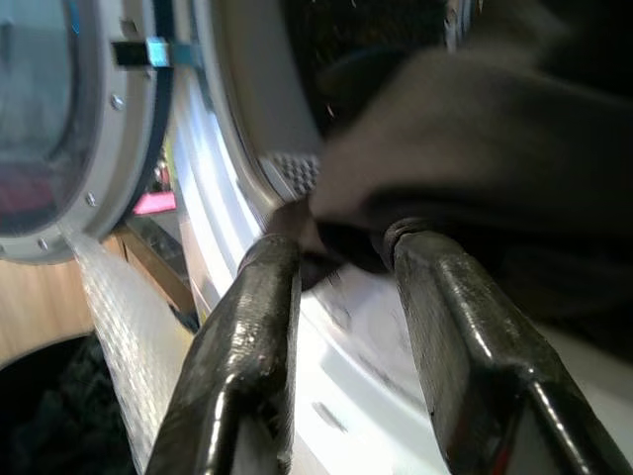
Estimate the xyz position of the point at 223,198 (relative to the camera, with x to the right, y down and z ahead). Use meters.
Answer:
(-0.074, -0.027, 0.314)

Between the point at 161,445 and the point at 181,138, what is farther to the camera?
the point at 181,138

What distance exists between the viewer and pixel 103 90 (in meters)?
0.298

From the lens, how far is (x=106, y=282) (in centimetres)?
28.5

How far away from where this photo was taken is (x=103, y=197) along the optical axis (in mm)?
339

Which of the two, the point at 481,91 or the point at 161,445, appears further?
the point at 481,91

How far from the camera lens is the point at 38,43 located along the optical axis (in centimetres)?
27.7

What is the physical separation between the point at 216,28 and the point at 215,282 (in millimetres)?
185

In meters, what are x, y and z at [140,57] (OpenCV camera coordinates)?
(-0.124, -0.124, 0.280)

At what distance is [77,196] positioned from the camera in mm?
350

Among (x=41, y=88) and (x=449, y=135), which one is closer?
(x=449, y=135)

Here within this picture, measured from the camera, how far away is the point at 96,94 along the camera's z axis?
0.986ft

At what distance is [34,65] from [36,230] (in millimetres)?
173

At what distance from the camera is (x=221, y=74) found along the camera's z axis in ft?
0.927

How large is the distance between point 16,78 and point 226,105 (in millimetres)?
149

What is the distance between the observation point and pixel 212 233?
12.53 inches

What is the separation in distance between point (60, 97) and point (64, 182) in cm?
8.2
